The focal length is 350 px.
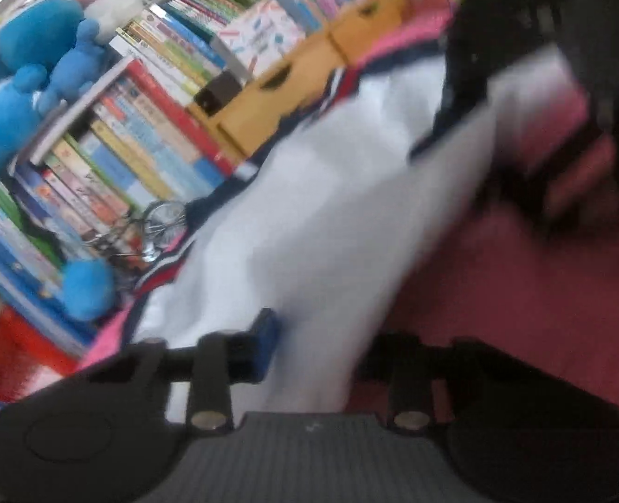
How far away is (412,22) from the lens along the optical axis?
492 millimetres

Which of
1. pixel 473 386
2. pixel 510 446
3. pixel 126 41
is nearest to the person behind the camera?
pixel 510 446

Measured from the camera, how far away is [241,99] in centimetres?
44.0

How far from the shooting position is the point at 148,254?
41.5cm

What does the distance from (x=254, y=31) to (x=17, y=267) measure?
0.457 m

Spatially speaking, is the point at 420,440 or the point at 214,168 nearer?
the point at 420,440

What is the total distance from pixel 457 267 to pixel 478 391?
0.307 feet

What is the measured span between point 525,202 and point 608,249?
0.044 m

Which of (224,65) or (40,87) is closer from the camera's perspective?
(40,87)

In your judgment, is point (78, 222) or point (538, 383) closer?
point (538, 383)

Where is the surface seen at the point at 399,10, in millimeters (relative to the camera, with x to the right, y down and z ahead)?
(169, -448, 520)

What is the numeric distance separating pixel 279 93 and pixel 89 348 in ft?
1.441

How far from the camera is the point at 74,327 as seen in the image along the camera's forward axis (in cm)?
37.0

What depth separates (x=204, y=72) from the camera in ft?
1.517

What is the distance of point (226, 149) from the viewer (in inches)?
17.68

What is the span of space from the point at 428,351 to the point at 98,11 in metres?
0.602

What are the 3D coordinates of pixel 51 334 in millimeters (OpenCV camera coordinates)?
(-331, 110, 347)

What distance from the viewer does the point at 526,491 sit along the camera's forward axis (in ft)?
0.123

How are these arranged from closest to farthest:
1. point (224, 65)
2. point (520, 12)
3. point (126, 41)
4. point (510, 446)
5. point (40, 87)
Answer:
1. point (510, 446)
2. point (520, 12)
3. point (40, 87)
4. point (126, 41)
5. point (224, 65)

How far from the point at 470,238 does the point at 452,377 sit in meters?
0.094

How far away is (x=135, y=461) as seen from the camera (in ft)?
0.156

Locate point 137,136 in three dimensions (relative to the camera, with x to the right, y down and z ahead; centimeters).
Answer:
(-23.5, -15.4, 41.2)

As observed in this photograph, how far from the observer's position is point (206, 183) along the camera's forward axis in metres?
0.472
